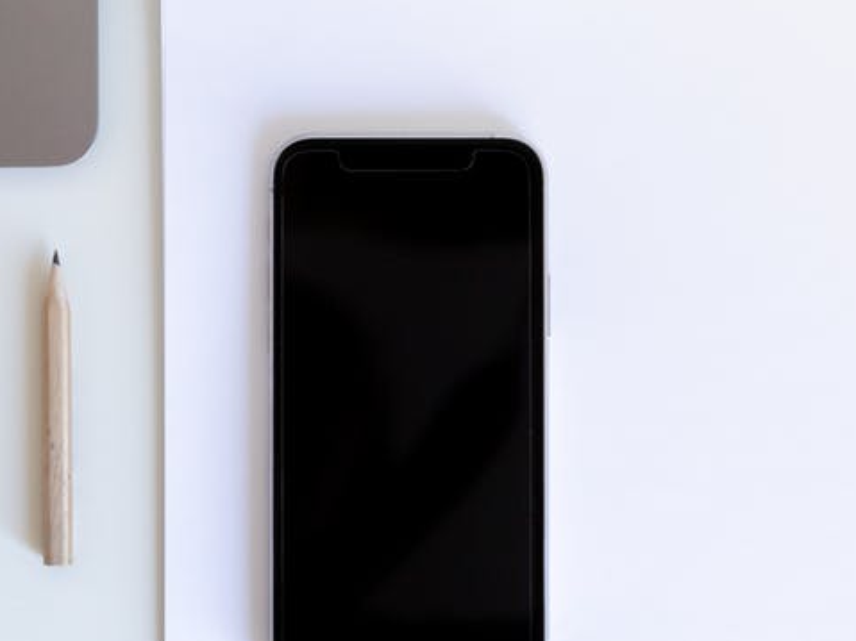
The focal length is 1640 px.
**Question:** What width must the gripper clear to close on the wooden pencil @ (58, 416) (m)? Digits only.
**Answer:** 0.006

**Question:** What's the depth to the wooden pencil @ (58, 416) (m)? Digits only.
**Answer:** 0.447

